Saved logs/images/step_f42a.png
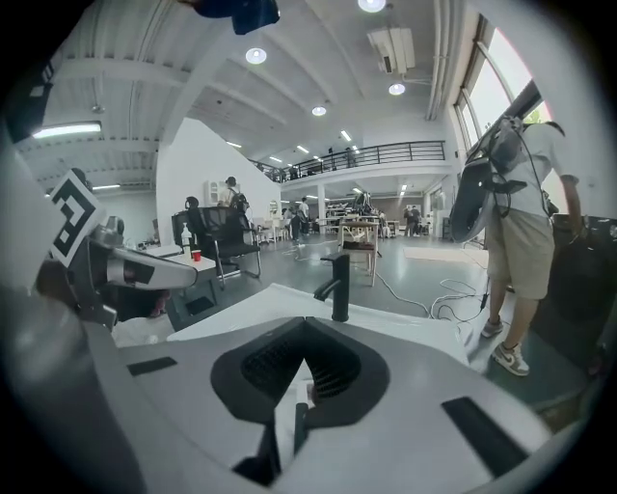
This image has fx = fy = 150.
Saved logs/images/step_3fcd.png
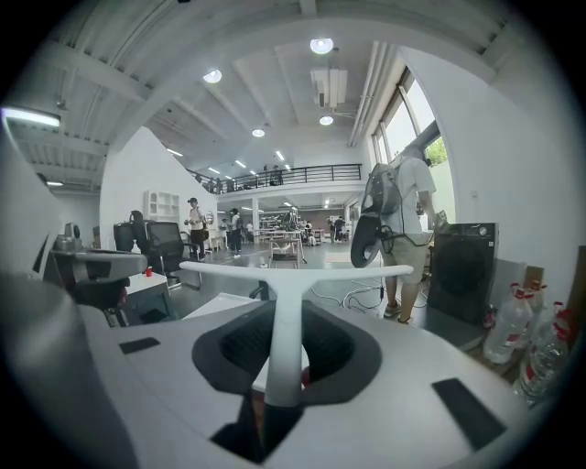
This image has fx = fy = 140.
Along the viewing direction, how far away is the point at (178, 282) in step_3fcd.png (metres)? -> 1.84 m
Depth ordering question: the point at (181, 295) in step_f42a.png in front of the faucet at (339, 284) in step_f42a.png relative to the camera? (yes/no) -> no
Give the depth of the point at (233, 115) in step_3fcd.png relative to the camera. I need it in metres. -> 4.93 m
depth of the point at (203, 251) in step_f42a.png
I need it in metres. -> 1.74 m
